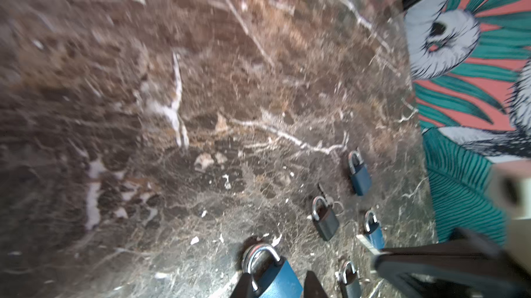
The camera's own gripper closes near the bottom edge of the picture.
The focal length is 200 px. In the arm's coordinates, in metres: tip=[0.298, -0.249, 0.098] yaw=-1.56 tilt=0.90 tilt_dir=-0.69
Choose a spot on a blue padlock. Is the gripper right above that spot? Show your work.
Blue padlock: pixel (360, 177)
Going straight down, the gripper lands at: (207, 252)
Error right in the image: about 0.220 m
Error up in the image: about 0.073 m
Image right, in the arm's axes = (cos(yaw), sin(yaw)) = (cos(-1.56), sin(-1.56)) = (0.011, -1.000)
Image up, in the arm's axes = (-sin(yaw), cos(yaw)) = (1.000, 0.011)
Move = error right * image right + error up * image up = 0.220 * (0.011, -1.000) + 0.073 * (1.000, 0.011) = (0.075, -0.219) m
Target = tip + move = (0.298, -0.249) + (0.075, -0.219) = (0.373, -0.468) m
Length of the move = sqrt(0.075^2 + (-0.219)^2) = 0.231 m
Lined up (within 0.02 m)? 0.231 >= 0.02, so no
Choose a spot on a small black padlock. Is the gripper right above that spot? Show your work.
Small black padlock: pixel (350, 288)
Going straight down, the gripper lands at: (207, 252)
Error right in the image: about 0.187 m
Error up in the image: about -0.065 m
Image right, in the arm's axes = (cos(yaw), sin(yaw)) = (cos(-1.56), sin(-1.56)) = (0.011, -1.000)
Image up, in the arm's axes = (-sin(yaw), cos(yaw)) = (1.000, 0.011)
Move = error right * image right + error up * image up = 0.187 * (0.011, -1.000) + (-0.065) * (1.000, 0.011) = (-0.063, -0.188) m
Target = tip + move = (0.298, -0.249) + (-0.063, -0.188) = (0.235, -0.437) m
Length of the move = sqrt((-0.063)^2 + (-0.188)^2) = 0.198 m
Lined up (within 0.02 m)? 0.198 >= 0.02, so no
